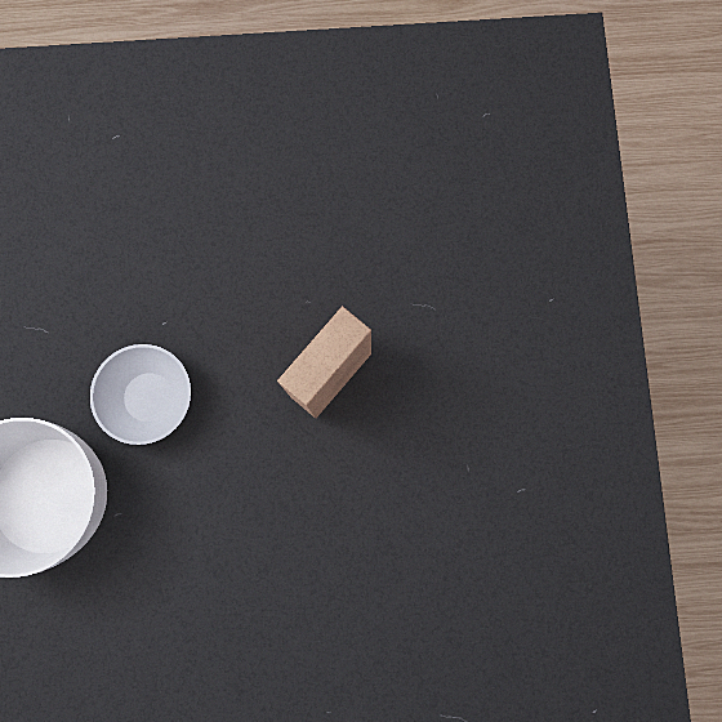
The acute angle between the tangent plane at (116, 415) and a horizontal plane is 47°.
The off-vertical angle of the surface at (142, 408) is 90°.
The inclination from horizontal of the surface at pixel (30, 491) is 0°.
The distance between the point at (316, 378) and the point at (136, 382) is 22 centimeters.
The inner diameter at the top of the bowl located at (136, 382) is 9 centimeters.
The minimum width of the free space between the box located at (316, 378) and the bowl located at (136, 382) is 9 centimeters.
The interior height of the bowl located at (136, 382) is 3 centimeters.
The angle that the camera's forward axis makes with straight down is 10°.
